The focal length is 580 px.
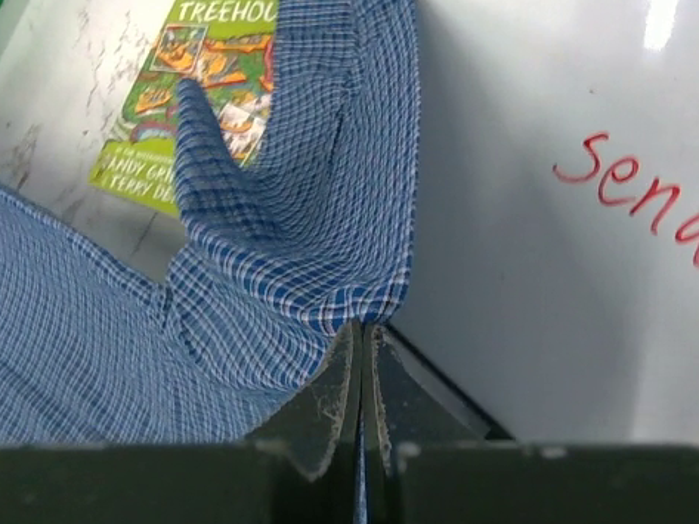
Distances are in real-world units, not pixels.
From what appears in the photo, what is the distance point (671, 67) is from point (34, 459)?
245 mm

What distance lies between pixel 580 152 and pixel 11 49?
52.0 cm

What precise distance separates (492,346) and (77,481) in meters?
0.284

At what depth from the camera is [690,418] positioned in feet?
0.810

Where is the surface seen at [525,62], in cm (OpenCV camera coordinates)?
(7.7, -8.7, 24.9)

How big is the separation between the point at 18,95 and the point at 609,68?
49.5 cm

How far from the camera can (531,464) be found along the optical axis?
3.2 centimetres

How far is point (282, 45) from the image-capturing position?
0.338m

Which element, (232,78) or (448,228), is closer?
(448,228)

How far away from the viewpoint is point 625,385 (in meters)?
0.262

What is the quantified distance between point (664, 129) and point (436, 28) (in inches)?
4.41

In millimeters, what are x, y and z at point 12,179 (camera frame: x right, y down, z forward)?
(-284, -70, 494)

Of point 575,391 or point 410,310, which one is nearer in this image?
point 575,391

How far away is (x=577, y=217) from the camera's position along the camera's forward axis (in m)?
0.254

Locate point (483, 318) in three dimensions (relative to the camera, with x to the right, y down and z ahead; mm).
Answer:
(70, 29, 299)

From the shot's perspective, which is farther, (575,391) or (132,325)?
(132,325)

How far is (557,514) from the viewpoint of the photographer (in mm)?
31

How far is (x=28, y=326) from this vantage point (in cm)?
43.3

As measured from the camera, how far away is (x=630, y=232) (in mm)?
242

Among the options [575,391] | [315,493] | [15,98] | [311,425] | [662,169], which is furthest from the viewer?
[15,98]

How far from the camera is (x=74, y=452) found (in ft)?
0.113

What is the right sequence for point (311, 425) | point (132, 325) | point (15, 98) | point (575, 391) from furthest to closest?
point (15, 98), point (132, 325), point (575, 391), point (311, 425)

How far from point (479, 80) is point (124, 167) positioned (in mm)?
257
